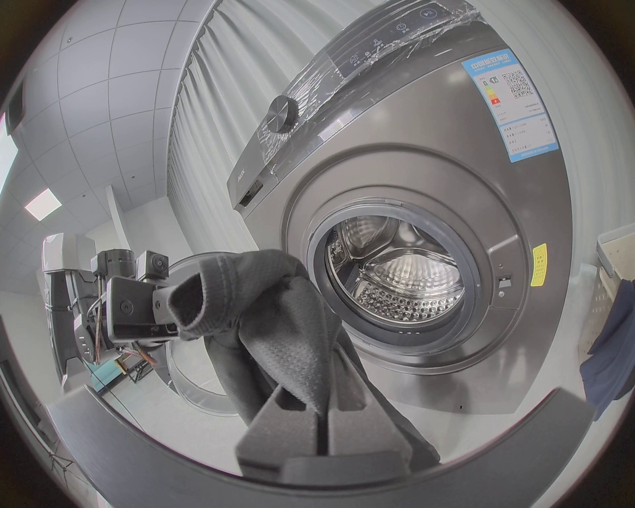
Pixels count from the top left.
depth from camera for pixel (x=352, y=238)
[centimeters] Roughly is fine.
Around 64 cm.
Which is closer to where the photo was taken from, the drum at pixel (x=397, y=271) or pixel (x=434, y=253)?
Pixel (x=434, y=253).
which one is more distant pixel (x=335, y=279) or pixel (x=410, y=144)
Pixel (x=335, y=279).
From the camera, how far is pixel (x=219, y=194) in centimeters? Roughly is fine.
Around 146 cm.
Quick one: depth of pixel (x=238, y=230) in centimeters? Roughly is fine.
Around 151 cm.
Give me the depth of pixel (x=225, y=228). [centimeters] Roughly is fine.
Around 170 cm.
